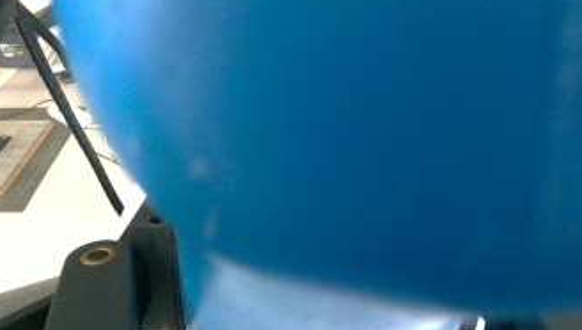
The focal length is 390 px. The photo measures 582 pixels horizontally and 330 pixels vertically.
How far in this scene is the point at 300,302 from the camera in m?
0.06

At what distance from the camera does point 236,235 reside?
54mm

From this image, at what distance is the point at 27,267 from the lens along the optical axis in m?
1.23

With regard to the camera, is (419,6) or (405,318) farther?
(405,318)

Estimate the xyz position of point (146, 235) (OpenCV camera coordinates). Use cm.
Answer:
(-3.2, 1.6, 8.3)

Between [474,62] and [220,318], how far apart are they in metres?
0.06

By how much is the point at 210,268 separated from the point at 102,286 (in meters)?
0.02

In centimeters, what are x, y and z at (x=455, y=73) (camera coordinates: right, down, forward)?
(1.7, -1.0, 4.2)

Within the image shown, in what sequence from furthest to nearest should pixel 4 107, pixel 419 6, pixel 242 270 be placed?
pixel 4 107 → pixel 242 270 → pixel 419 6

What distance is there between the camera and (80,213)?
4.630 ft

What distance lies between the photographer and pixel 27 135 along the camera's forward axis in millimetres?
1778

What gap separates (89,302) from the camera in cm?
6.2

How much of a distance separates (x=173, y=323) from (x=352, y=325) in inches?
1.78

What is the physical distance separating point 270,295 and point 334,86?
0.117 ft

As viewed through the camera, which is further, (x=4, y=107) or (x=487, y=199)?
(x=4, y=107)

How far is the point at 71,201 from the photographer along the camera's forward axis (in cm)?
145.8

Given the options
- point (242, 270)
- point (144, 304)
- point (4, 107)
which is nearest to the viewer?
point (242, 270)

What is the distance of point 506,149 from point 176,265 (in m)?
0.07

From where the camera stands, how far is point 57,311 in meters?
0.06

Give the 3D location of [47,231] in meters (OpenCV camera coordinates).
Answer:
(-0.898, 0.246, 1.339)

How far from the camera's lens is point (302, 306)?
0.06m

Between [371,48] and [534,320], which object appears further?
[534,320]

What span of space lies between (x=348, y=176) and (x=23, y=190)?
1.83 metres
